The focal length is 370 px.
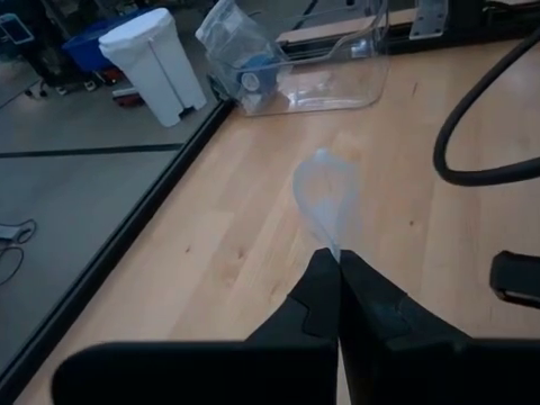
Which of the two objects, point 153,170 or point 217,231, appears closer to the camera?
point 217,231

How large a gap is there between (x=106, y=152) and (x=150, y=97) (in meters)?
0.501

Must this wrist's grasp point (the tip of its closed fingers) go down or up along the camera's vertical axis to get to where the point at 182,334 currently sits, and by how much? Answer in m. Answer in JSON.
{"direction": "down", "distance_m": 0.102}

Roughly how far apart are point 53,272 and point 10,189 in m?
1.191

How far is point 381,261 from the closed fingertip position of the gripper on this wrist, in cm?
22.8

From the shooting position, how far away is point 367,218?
0.359 metres

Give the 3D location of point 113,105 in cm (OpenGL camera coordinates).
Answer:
(-130.3, 81.3, -317.2)

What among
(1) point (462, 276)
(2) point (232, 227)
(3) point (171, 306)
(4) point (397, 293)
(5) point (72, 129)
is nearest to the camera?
(4) point (397, 293)

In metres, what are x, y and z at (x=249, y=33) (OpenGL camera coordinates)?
(-0.032, 0.269, -0.584)

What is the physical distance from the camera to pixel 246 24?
1.935 ft

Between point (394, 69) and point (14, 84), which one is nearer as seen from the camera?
point (394, 69)

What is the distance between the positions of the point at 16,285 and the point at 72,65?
2.392 meters

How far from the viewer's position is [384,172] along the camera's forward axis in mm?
395

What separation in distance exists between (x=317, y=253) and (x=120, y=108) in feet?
10.737

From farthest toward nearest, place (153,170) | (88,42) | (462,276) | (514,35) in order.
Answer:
(88,42)
(153,170)
(514,35)
(462,276)

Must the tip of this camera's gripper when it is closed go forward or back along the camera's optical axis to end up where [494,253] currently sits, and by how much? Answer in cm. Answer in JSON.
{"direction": "forward", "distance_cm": 17.6}

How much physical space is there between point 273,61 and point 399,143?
27.4 centimetres

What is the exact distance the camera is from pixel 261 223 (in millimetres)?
408

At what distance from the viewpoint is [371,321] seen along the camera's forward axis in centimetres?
6.6

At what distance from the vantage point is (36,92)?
4014 millimetres

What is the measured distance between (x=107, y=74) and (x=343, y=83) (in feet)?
10.887

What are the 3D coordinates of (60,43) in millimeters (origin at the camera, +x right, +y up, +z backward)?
(-1826, 1393, -3357)

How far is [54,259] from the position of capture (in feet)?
6.216

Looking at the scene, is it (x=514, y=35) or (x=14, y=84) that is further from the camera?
(x=14, y=84)

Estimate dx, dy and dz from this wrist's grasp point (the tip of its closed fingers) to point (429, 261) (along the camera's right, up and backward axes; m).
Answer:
(0.117, -0.031, -0.194)

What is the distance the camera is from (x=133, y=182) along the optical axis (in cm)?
216.0

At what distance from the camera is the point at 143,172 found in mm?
2205
